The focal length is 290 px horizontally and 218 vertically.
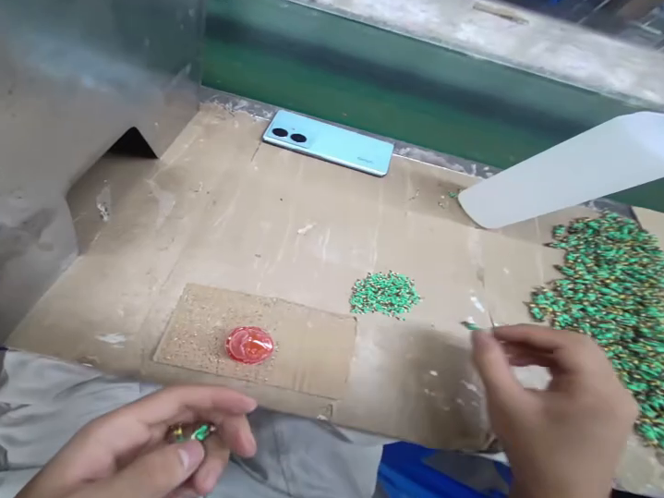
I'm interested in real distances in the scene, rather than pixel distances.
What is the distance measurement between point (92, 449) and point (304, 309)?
0.19 meters

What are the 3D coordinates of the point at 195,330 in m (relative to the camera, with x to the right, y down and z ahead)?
(-0.110, 0.090, 0.215)

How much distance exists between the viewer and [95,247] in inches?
8.29

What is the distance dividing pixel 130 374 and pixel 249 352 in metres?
0.10

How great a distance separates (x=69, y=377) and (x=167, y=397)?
0.18m

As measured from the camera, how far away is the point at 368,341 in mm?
284

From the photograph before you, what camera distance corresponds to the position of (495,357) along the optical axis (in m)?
0.26

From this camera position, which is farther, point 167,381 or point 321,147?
point 321,147

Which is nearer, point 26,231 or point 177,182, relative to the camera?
point 26,231

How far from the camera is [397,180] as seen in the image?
408mm

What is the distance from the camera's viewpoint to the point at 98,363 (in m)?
0.18

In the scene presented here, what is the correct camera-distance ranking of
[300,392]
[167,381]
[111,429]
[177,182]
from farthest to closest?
[177,182] → [300,392] → [167,381] → [111,429]

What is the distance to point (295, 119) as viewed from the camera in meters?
0.38

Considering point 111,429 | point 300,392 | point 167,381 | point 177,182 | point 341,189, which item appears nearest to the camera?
point 111,429

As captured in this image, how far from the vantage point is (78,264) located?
19.8 cm

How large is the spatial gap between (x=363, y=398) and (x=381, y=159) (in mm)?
345

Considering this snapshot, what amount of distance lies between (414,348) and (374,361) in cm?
4.5

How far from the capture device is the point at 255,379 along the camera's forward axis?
0.728 ft

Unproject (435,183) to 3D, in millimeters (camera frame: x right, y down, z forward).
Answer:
(123, -110, 431)

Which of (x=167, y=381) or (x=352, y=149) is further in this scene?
(x=352, y=149)

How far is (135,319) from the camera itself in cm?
20.1

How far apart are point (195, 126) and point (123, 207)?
0.16 metres

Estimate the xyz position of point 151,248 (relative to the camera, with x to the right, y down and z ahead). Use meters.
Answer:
(-0.164, 0.000, 0.232)
